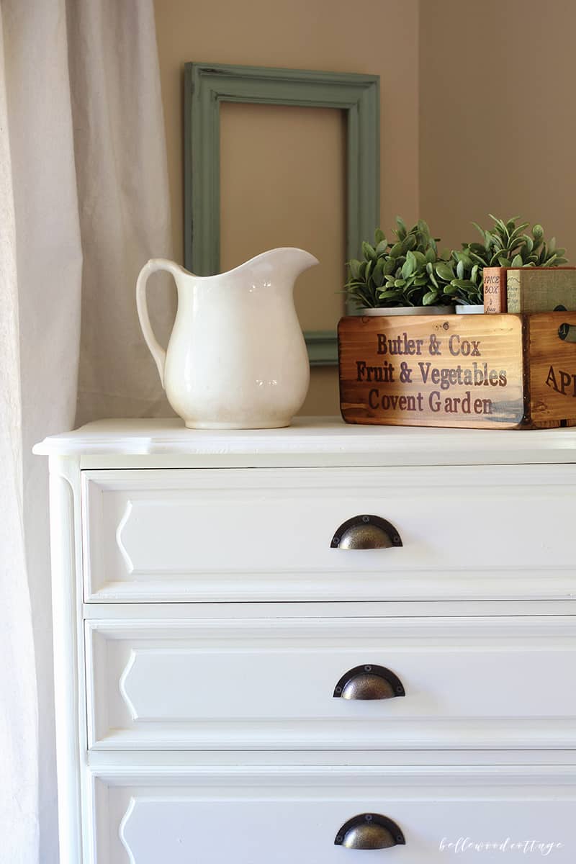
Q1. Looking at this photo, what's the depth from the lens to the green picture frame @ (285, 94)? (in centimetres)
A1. Roughly 204.7 cm.

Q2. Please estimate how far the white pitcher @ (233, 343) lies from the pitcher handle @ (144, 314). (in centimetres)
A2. It's about 15.1 cm.

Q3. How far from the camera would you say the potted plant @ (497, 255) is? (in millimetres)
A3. Estimated at 1713 mm.

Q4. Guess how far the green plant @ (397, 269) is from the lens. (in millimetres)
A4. 1782 mm or so.

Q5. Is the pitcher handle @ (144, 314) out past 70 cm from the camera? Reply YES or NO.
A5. YES

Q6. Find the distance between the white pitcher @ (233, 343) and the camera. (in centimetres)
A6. It's 169.1 cm away.

